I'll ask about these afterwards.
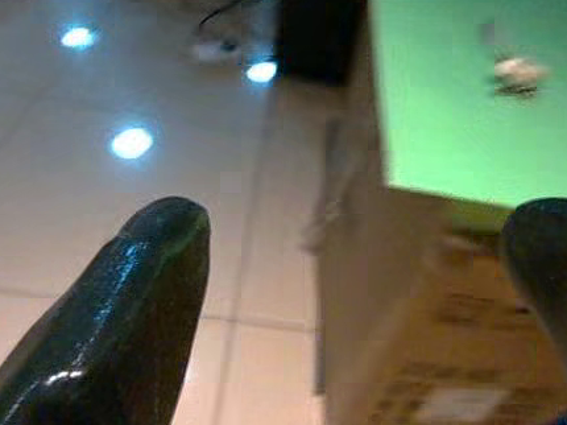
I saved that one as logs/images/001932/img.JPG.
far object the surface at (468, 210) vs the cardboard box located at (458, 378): The cardboard box located at (458, 378)
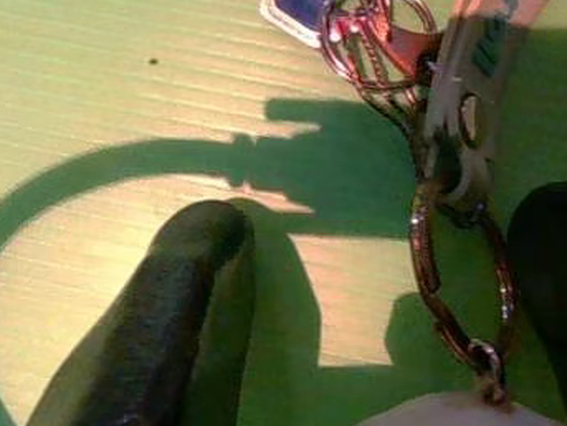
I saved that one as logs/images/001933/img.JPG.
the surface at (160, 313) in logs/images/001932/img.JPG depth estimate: 0.075 metres
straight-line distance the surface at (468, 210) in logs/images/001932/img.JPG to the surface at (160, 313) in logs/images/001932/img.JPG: 0.334 metres
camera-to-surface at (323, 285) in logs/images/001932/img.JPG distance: 0.894 metres
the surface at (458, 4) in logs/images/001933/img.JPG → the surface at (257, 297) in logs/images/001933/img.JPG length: 0.054 metres
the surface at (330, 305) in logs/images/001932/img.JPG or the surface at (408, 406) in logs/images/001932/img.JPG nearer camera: The surface at (408, 406) in logs/images/001932/img.JPG
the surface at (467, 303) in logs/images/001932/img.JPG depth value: 0.467 metres
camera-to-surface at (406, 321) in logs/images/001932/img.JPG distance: 0.497 metres
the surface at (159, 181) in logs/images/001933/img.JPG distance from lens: 0.112 metres
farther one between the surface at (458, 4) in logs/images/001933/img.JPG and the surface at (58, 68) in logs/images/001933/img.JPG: The surface at (58, 68) in logs/images/001933/img.JPG
